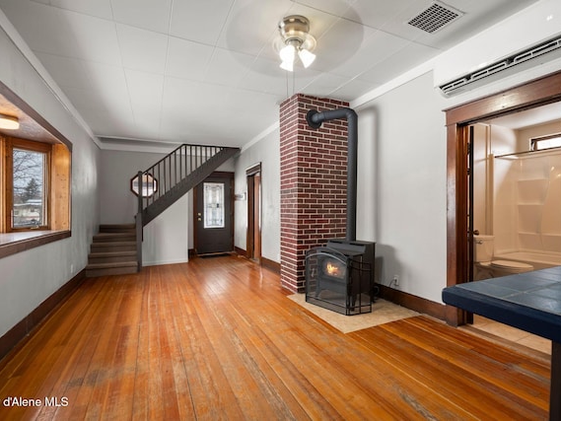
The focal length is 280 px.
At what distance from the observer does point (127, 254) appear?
5.50 metres

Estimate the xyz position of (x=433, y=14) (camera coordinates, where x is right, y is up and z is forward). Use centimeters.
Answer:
(122, 156, 224)

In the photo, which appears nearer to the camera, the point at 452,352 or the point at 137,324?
the point at 452,352

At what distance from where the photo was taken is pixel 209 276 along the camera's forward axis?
5069mm

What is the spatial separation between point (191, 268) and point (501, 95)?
5.47m

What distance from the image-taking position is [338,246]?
3406 millimetres

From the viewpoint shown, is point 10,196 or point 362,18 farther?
point 10,196

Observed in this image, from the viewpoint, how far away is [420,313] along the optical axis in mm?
3143

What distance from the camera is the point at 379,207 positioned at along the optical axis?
369 cm

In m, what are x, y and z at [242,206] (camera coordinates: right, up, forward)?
(-0.99, 0.10, 7.31)

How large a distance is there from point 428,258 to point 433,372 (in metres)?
1.33

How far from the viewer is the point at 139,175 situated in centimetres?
544

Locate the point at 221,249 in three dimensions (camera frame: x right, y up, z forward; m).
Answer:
(-1.64, -1.10, 7.83)

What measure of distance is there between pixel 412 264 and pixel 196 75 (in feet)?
10.9

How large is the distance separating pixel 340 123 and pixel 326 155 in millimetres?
550

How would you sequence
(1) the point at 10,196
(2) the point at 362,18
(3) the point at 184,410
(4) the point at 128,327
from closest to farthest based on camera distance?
(3) the point at 184,410
(2) the point at 362,18
(4) the point at 128,327
(1) the point at 10,196

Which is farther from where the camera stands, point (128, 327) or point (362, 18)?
point (128, 327)

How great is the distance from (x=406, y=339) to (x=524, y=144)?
4168 millimetres

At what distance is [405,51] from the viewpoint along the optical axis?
2795 millimetres

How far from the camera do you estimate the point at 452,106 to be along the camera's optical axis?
2.81 meters

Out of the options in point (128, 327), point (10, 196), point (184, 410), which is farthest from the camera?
point (10, 196)

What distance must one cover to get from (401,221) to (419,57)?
1.77 m

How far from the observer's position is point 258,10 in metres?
2.18
